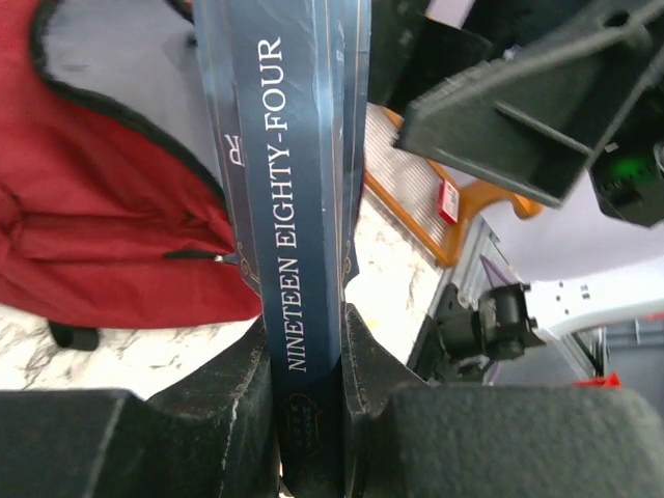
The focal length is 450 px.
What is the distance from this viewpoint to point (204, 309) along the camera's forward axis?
40.4cm

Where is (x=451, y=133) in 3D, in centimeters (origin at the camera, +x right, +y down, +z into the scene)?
(3.9, -3.7, 14.5)

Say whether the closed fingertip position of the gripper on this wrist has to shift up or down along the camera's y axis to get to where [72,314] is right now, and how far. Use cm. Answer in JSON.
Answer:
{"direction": "down", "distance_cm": 2.7}

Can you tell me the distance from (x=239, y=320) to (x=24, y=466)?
1.357ft

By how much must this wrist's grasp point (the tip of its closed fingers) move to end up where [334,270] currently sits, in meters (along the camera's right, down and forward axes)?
(0.007, -0.016, -0.062)

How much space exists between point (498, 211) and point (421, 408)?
2.907 feet

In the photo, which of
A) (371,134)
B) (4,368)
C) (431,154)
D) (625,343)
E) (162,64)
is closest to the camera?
(431,154)

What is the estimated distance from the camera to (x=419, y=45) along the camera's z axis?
23.7cm

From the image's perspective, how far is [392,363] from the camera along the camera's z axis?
0.091 meters

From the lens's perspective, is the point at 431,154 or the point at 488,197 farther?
the point at 488,197

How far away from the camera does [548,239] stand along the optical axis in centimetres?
85.1

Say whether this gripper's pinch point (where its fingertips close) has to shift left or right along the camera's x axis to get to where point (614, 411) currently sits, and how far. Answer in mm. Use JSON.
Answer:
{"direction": "right", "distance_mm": 27}

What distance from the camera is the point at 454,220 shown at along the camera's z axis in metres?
0.748

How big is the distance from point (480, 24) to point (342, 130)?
0.600ft

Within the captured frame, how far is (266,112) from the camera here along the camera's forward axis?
0.076 metres

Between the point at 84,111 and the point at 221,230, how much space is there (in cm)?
13.9

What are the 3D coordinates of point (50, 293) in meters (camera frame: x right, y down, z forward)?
(-0.196, 0.031, 0.310)

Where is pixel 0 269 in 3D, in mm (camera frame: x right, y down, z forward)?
(-216, 13, 291)

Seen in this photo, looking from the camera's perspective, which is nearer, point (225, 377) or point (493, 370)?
point (225, 377)

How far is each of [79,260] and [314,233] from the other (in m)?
0.321

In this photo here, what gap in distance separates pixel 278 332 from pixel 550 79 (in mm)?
130

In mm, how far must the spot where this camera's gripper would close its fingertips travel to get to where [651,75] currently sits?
145

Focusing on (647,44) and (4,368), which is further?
(4,368)

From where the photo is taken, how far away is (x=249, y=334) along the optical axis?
11.0 cm

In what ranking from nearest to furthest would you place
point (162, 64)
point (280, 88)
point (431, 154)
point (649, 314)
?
point (280, 88)
point (431, 154)
point (162, 64)
point (649, 314)

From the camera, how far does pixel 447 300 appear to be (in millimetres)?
686

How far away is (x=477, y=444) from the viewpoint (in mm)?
32
